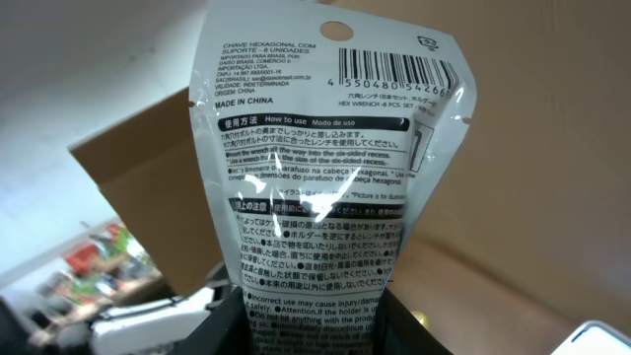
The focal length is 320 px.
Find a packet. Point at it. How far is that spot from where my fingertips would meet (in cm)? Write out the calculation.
Where the fingertips would meet: pixel (311, 294), depth ~ 9.5 cm
Packet: pixel (329, 127), depth ~ 7.6 cm
Forward = object depth - fingertip depth = 7.6 - 9.5 = -1.9 cm
Right of the fingertips ~ 0.4 cm
Down from the fingertips ~ -4.7 cm
Straight-line distance = sqrt(forward**2 + right**2 + down**2) = sqrt((-1.9)**2 + 0.4**2 + (-4.7)**2) = 5.1 cm
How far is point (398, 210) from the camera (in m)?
0.078
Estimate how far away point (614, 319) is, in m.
0.553
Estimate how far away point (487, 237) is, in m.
0.760
